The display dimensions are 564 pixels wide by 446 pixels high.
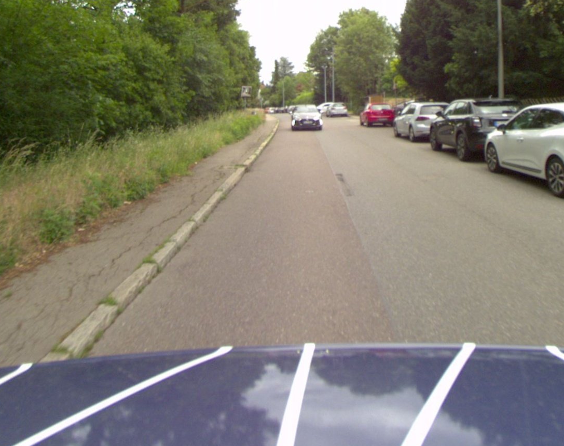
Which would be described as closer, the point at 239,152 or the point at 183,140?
the point at 183,140

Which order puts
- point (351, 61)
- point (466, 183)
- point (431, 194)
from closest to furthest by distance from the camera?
1. point (431, 194)
2. point (466, 183)
3. point (351, 61)

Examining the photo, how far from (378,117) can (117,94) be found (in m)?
15.9

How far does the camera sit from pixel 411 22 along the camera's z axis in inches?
840

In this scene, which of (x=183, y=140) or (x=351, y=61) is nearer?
(x=183, y=140)

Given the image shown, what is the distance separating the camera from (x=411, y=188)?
8696 mm

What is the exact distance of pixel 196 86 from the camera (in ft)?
72.3

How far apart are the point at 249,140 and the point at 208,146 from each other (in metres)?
6.09

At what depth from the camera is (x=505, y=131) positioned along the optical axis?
8.58 meters

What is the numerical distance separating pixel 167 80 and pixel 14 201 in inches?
473

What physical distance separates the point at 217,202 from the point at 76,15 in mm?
10217

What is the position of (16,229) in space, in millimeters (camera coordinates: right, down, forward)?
(-2786, 32, 5354)

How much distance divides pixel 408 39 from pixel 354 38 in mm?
25860

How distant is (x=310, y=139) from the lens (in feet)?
67.1

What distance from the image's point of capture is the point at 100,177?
7.87m

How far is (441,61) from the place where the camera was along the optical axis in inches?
771

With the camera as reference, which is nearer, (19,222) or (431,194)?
(19,222)

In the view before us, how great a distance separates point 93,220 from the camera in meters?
6.22

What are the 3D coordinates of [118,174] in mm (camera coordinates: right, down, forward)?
(-2536, -782, 7625)

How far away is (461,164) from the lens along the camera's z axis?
36.9 feet

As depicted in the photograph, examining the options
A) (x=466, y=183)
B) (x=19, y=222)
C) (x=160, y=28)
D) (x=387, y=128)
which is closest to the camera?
(x=19, y=222)

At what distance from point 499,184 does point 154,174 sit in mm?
6536

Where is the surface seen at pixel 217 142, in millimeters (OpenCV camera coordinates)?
(-2146, -2698, 15919)
